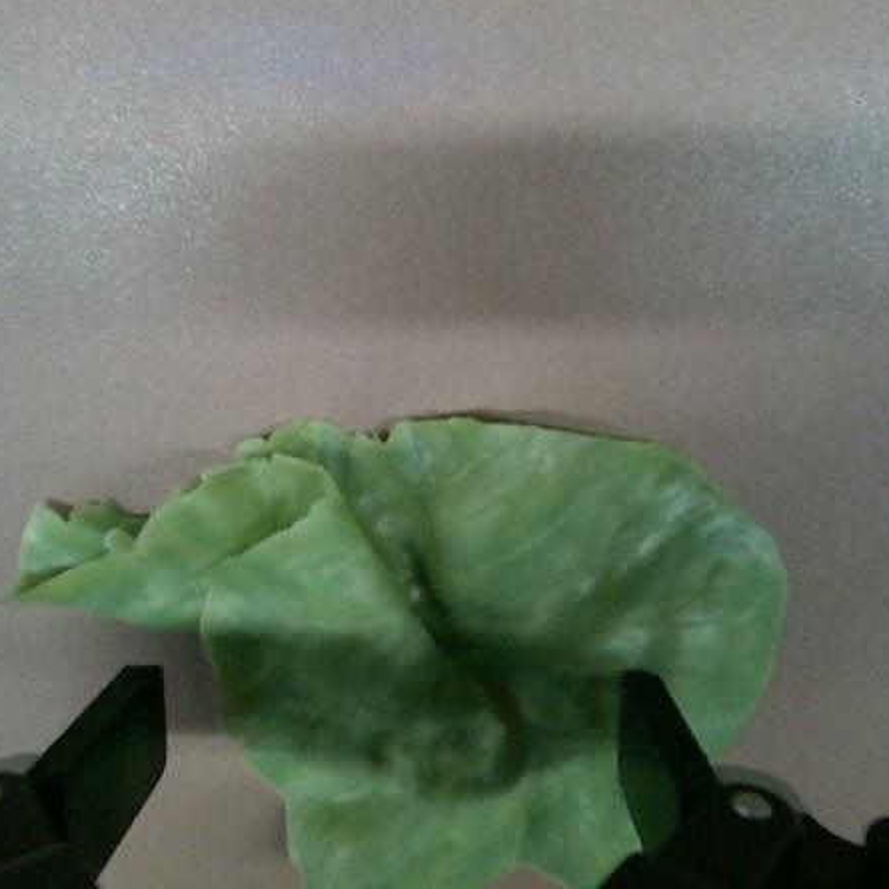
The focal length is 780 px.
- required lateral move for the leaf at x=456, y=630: right
